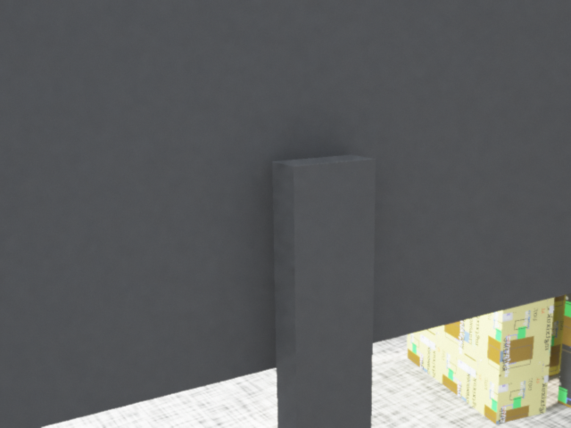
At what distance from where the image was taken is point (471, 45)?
0.436m

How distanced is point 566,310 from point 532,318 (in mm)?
52

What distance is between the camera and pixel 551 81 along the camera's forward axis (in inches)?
18.87

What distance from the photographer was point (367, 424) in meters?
0.417

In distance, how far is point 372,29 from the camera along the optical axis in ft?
1.301

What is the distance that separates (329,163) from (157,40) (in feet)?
0.372

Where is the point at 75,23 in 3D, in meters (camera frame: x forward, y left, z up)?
(0.315, 0.101, 0.092)

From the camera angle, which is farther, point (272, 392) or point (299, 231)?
point (272, 392)

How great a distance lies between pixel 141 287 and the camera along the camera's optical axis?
0.355 m

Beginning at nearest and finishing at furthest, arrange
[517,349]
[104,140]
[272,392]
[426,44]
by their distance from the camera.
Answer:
[104,140], [426,44], [517,349], [272,392]

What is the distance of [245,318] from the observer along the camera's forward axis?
39.0cm

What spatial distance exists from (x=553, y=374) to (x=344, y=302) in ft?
1.403

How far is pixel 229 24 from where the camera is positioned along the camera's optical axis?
1.155 feet

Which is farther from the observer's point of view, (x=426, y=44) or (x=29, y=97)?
(x=426, y=44)

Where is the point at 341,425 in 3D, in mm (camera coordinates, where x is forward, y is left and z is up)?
(406, -35, -132)

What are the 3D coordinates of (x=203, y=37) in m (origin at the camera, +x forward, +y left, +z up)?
(0.347, 0.043, 0.093)

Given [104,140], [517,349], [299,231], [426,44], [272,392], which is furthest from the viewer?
[272,392]

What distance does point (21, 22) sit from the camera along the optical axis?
0.995ft

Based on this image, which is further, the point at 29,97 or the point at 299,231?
the point at 299,231

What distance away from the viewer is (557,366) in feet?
2.325

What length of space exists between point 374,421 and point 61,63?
0.460m

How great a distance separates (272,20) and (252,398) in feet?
1.428

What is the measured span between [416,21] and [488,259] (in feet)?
0.598
